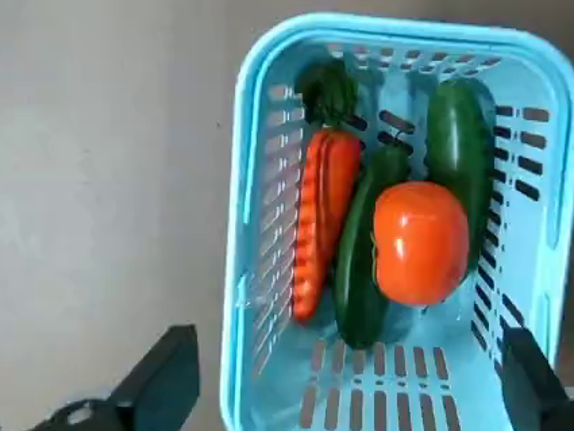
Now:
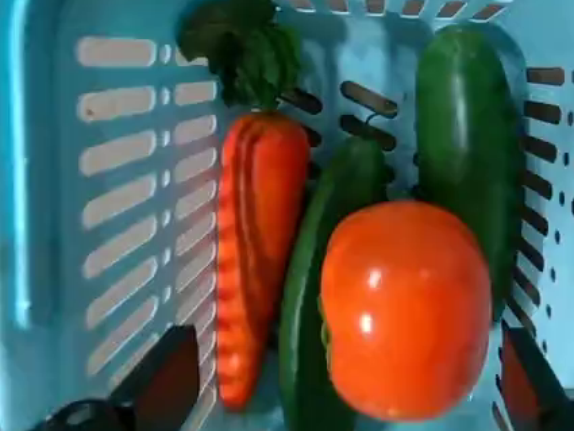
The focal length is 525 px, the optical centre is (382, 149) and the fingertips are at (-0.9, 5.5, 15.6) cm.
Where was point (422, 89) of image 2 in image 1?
[431, 118]
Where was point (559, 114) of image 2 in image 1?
[510, 133]
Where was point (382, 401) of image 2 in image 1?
[406, 289]
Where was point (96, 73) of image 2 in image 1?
[272, 103]
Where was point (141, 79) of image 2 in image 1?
[282, 106]
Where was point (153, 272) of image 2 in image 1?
[277, 215]
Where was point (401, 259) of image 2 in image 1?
[418, 210]
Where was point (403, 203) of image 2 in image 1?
[418, 183]
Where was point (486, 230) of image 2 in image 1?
[468, 202]
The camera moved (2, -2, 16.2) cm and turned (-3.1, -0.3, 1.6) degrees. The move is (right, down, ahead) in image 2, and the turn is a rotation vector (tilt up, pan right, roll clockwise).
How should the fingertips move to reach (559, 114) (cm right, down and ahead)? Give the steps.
In image 1: (510, 133)
Lens distortion: small
Without the rotation = (510, 133) rotated by (3.1, 0.3, -1.6) degrees = (512, 101)
Shift in x = 512 - 559 = -47 px
Pixels from centre = 512 - 382 = 130 px
Depth = (focal length * move right - pixels from centre * move ahead) / shift = (525 * 2 - 130 * 16.2) / (-47) = (1050 - 2106) / (-47) = -1056 / (-47) = 22.5 cm
Right of the camera = (x - centre x) * depth / focal length = (559 - 382) * 22.5 / 525 = 7.6 cm
Down from the camera = (y - centre y) * depth / focal length = (114 - 149) * 22.5 / 525 = -1.5 cm
From the fingertips = (right, down, depth) - fingertips = (7.6, -1.5, 22.5) - (-0.9, 5.5, 15.6) = (8.5, -7.0, 6.9) cm
Between the fingers? no
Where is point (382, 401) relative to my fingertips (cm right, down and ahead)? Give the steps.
In image 1: (406, 289)
Lens distortion: small
Without the rotation = (406, 289) rotated by (3.1, 0.3, -1.6) degrees = (412, 258)
Shift in y = 258 - 401 = -143 px
Pixels from centre = 258 - 149 = 109 px
Depth = (focal length * move down - pixels from centre * move ahead) / shift = (525 * (-2) - 109 * 16.2) / (-143) = (-1050 - 1765.8) / (-143) = -2815.8 / (-143) = 19.7 cm
Right of the camera = (x - centre x) * depth / focal length = (382 - 382) * 19.7 / 525 = 0.0 cm
Down from the camera = (y - centre y) * depth / focal length = (401 - 149) * 19.7 / 525 = 9.5 cm
From the fingertips = (right, down, depth) - fingertips = (0.0, 9.5, 19.7) - (-0.9, 5.5, 15.6) = (0.9, 4.0, 4.1) cm
Between the fingers? no
